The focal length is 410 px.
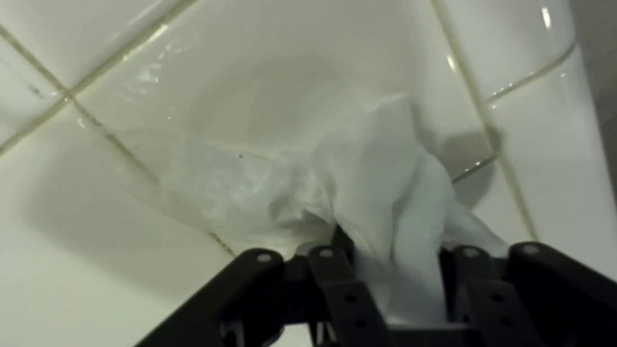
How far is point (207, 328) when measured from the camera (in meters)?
0.09

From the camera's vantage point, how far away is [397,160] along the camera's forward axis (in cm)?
15.1

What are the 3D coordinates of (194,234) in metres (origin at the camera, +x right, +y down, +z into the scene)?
(-0.045, 0.024, 0.160)

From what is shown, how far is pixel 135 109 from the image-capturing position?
0.435 feet

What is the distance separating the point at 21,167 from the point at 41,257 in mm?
39

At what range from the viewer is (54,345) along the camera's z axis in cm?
17.6

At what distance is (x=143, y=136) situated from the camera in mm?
137

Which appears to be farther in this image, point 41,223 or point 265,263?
point 41,223

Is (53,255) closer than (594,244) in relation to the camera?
Yes

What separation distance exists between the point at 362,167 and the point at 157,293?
4.01 inches

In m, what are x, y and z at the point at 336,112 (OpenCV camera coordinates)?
(0.010, -0.021, 0.146)

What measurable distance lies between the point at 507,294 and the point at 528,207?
0.324 ft

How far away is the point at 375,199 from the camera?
5.90 inches

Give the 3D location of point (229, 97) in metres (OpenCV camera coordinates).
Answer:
(-0.026, -0.025, 0.137)

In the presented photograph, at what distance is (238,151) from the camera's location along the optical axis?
14.6cm

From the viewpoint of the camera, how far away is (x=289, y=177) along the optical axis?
0.495 ft

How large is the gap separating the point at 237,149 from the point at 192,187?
0.02 meters

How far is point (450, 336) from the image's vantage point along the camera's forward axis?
0.09 m

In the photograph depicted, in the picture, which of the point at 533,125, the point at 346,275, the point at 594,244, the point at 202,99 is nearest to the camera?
the point at 346,275

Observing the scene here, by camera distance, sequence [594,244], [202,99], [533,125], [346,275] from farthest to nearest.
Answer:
[594,244] → [533,125] → [202,99] → [346,275]

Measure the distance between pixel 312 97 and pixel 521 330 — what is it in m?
0.09

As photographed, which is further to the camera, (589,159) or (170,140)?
(589,159)
